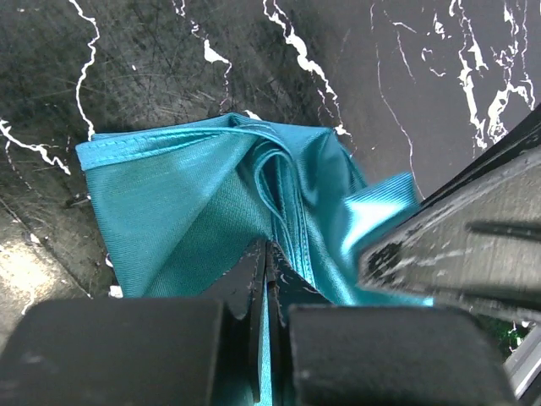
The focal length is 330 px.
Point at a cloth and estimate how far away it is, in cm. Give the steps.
Pixel: (184, 194)
Opposite edges: (92, 201), (412, 214)
Apparent size = √((412 − 92)² + (214 − 201)²) = 320 px
Actual size ≈ 10.9 cm
Depth = focal length × actual size ÷ apparent size = 330 × 10.9 ÷ 320 = 11.2 cm
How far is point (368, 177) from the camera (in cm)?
17.9
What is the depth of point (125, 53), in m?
0.119
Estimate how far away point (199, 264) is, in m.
0.126
